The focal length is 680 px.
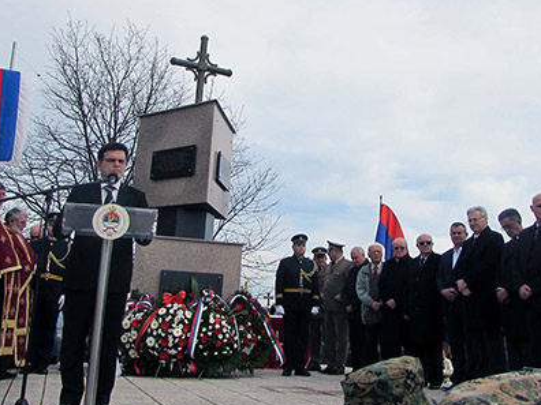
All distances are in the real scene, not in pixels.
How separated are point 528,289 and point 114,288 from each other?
145 inches

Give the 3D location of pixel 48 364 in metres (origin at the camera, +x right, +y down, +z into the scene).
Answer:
(-3.28, 2.39, 10.37)

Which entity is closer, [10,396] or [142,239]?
[142,239]

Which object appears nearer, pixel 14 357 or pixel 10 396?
pixel 10 396

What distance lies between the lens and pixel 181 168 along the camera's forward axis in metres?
11.8

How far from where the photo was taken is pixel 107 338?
4833 millimetres

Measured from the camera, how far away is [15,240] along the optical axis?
7772mm

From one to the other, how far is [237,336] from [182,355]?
0.75m

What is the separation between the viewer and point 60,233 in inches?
177

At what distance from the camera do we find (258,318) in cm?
940

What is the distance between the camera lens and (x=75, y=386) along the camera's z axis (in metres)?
4.81

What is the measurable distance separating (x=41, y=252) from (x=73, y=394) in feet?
3.39

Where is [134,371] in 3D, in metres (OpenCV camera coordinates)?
(-1.69, 2.10, 8.70)

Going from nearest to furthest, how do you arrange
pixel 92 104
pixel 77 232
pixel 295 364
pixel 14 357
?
pixel 77 232 < pixel 14 357 < pixel 295 364 < pixel 92 104

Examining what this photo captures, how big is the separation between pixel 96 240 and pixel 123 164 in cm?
56

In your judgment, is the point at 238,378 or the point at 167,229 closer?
the point at 238,378

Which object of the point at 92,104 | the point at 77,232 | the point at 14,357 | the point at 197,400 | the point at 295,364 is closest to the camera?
the point at 77,232

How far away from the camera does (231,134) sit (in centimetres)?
1300

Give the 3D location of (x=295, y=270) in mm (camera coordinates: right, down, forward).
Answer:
(389, 1030, 10405)

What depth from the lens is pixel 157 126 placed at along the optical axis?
12.5 meters

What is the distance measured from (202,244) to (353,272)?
2459 millimetres

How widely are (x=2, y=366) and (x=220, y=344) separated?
252 centimetres

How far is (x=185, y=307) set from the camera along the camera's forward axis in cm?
871
